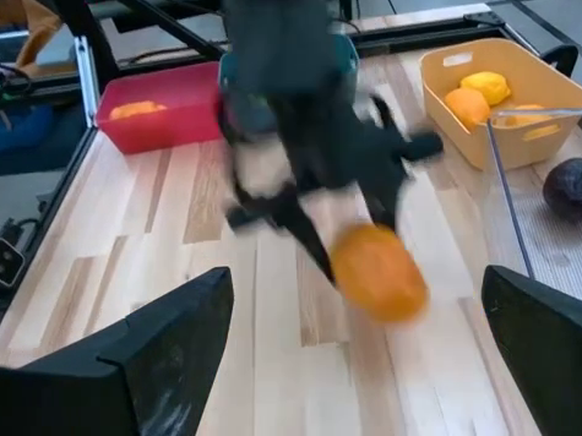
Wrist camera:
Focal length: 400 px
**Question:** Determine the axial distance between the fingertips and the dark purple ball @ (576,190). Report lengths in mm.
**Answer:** That'd be 290 millimeters.

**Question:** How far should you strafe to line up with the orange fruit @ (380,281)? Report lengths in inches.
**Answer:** I'd say 1.3 inches right.

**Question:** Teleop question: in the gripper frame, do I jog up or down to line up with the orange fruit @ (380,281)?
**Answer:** The gripper should go down.

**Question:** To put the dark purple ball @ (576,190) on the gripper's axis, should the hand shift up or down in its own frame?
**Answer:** It's down.

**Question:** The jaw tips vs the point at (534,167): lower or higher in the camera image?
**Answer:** The jaw tips are lower in the camera image.

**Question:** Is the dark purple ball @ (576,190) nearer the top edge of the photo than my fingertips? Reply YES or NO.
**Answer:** YES.

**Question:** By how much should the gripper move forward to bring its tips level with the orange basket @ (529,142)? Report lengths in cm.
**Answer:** 36.4 centimeters in the pointing direction.

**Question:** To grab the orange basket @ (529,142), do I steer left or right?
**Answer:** right

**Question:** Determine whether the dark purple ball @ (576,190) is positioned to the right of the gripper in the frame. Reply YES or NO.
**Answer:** YES

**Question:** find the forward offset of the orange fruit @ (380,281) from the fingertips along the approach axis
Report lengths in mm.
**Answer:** It's 172 millimeters.

